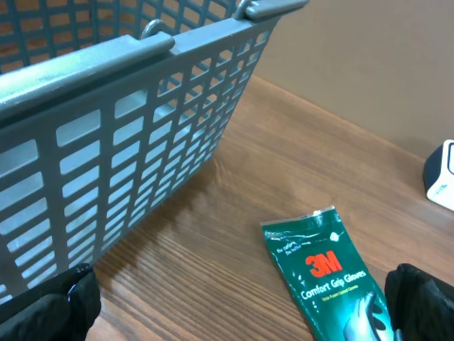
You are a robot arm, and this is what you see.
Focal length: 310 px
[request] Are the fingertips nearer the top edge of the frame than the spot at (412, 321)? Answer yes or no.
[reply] Yes.
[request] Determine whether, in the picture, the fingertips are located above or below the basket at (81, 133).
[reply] Below.
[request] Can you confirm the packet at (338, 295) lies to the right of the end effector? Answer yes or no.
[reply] Yes
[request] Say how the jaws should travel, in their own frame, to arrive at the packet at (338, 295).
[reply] 11.9 centimeters right, 24.4 centimeters down, 21.4 centimeters forward.
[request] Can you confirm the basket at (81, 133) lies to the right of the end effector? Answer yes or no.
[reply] No
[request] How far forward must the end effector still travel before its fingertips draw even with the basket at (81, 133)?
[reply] 9.0 centimeters forward.
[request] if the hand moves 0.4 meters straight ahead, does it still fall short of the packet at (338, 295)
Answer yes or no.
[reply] No
